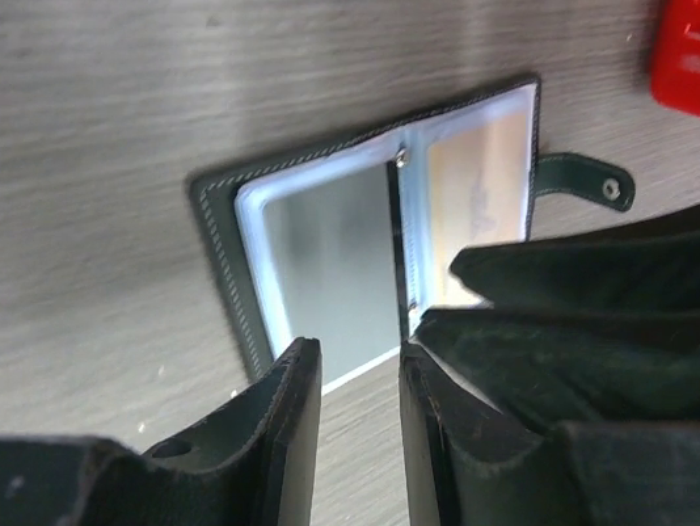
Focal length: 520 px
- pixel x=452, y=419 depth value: 8.4 cm
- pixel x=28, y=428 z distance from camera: 15.9 cm
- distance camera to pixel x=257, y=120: 16.4 cm
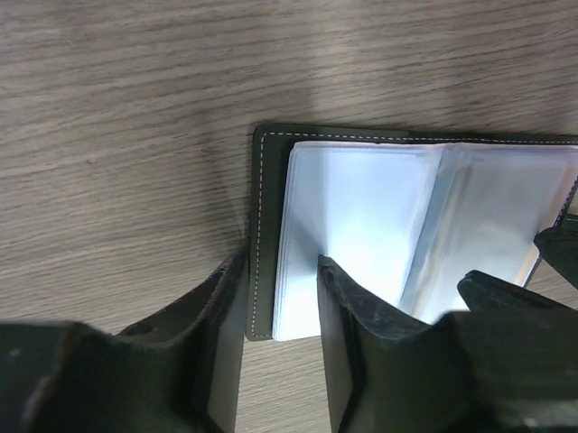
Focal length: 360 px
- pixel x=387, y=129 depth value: 13.7 cm
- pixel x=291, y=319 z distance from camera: 16.5 cm
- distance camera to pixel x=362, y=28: 11.8 cm
